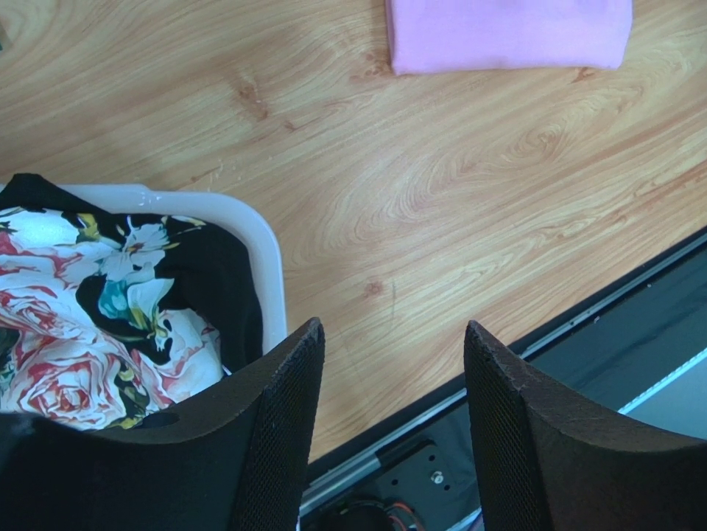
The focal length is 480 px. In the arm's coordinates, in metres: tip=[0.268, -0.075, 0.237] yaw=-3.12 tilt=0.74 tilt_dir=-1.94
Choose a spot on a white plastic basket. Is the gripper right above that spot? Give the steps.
White plastic basket: at (219, 209)
Spot straight below the gripper: (295, 235)
Offset right in the picture ≈ -0.050 m
Offset up in the picture ≈ 0.030 m
Picture right, in the arm's axes = (cos(yaw), sin(yaw)) = (cos(-3.12), sin(-3.12)) = (-1.000, -0.022)
Picture up, in the arm's axes = (-sin(yaw), cos(yaw)) = (0.022, -1.000)
Move = offset right × picture right + offset up × picture up = -0.050 × (-1.000, -0.022) + 0.030 × (0.022, -1.000) = (0.051, -0.029) m
Goal = tip + move = (0.268, -0.075) + (0.051, -0.029) = (0.319, -0.104) m
Length of the move = √(0.051² + (-0.029)²) = 0.059 m
Lined up (within 0.02 m)? 0.059 ≥ 0.02, so no
